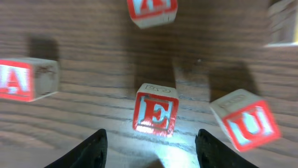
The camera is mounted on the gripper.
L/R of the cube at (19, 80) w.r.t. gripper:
Left
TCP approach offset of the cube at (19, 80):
3 centimeters
